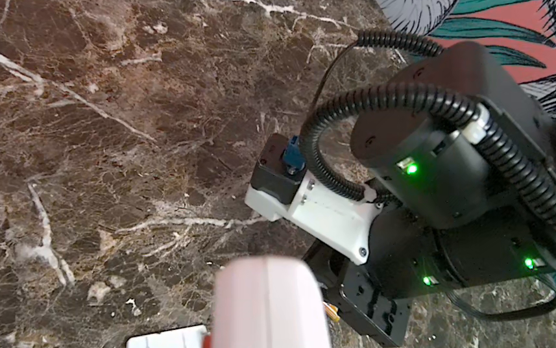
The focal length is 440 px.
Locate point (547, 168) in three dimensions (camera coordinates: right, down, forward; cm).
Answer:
(11.7, -0.1, 19.7)

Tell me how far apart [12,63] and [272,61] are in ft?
0.902

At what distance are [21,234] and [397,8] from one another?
2.414 ft

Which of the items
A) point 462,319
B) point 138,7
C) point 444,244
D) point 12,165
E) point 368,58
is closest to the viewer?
point 444,244

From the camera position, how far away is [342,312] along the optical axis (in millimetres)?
285

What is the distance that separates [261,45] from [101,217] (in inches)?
11.32

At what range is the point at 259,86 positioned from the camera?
48.6cm

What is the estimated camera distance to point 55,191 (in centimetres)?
30.0

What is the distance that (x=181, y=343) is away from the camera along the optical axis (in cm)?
29.8

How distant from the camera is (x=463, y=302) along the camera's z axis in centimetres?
48.7

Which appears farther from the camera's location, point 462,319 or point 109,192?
point 462,319

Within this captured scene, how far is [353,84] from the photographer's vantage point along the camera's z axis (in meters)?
0.598

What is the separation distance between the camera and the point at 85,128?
1.106 ft

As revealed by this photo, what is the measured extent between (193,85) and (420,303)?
319 mm

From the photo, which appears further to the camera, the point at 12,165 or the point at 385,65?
the point at 385,65

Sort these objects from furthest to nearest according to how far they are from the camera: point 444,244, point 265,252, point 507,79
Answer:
point 265,252
point 444,244
point 507,79

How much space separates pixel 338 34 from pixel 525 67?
30.5 cm

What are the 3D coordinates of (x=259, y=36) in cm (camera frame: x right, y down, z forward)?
(-2.4, -14.7, 52.5)

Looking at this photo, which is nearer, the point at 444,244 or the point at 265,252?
the point at 444,244

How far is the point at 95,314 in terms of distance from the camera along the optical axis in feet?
0.906

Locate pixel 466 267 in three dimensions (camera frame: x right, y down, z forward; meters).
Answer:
(0.105, 0.050, 0.246)

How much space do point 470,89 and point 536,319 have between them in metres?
0.538

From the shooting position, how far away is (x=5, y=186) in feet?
0.926
